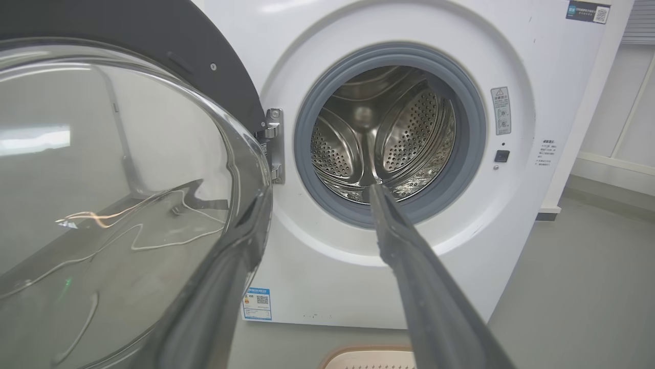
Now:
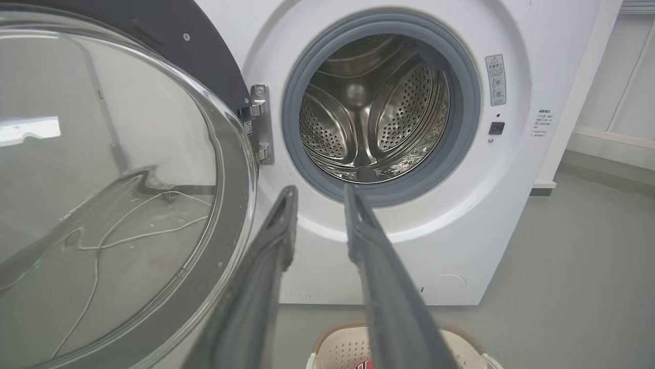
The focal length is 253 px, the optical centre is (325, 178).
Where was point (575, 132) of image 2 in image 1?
[580, 158]
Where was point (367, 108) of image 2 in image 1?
[374, 130]
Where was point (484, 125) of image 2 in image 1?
[489, 153]
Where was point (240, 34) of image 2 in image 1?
[260, 63]
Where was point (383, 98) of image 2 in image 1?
[390, 121]
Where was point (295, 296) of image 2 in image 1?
[297, 316]
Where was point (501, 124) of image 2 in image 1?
[506, 152]
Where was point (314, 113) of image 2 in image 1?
[323, 133]
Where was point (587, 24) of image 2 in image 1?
[589, 61]
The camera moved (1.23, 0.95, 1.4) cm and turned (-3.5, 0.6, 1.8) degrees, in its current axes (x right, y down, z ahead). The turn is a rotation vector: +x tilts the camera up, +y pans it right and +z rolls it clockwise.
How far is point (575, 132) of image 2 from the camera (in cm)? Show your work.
Match in image 1: (580, 158)
Lens distortion: too large to triangulate
Depth by eye ≈ 146.4 cm
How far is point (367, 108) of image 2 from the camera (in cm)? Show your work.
Match in image 1: (374, 130)
Lens distortion: small
Without the rotation = (374, 130) rotated by (3.5, -0.6, -1.8) degrees = (370, 112)
Parallax in y = 112 − 108 = 4 px, too small to triangulate
Depth by eye ≈ 80.4 cm
